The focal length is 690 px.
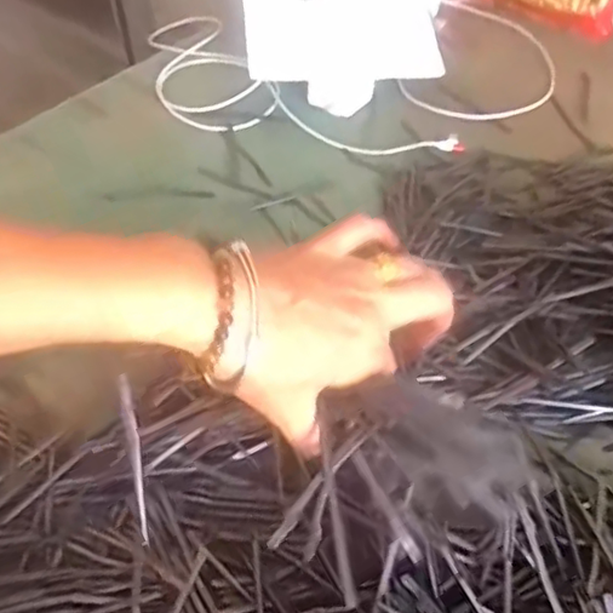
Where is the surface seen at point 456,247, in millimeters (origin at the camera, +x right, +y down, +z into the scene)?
(122, -48, 561)

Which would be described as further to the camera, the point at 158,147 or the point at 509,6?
the point at 509,6

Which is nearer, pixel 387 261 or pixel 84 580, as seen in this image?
pixel 387 261

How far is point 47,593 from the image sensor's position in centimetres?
37.0

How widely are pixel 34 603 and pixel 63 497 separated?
0.066 m

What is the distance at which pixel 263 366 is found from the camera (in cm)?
28.9

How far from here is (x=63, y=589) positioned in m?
0.370

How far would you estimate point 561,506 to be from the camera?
0.395 m

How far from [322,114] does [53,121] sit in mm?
270

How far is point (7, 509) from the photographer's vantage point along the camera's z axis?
1.314ft

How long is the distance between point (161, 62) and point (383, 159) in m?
0.286

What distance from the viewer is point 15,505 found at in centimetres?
40.3

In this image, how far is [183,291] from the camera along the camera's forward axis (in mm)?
271

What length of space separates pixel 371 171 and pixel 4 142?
353 mm

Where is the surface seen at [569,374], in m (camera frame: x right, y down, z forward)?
(0.181, 0.047, 0.470)

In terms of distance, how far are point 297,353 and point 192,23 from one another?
657 millimetres

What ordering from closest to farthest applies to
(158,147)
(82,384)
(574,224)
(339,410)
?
(339,410), (82,384), (574,224), (158,147)

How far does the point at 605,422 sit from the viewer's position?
1.504 feet

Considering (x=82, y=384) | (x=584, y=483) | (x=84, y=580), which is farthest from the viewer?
(x=82, y=384)

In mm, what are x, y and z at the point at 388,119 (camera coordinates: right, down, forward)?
(84, -191, 709)

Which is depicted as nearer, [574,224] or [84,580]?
[84,580]

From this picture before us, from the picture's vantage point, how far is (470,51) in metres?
0.788

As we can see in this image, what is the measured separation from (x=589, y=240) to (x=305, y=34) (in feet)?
1.197
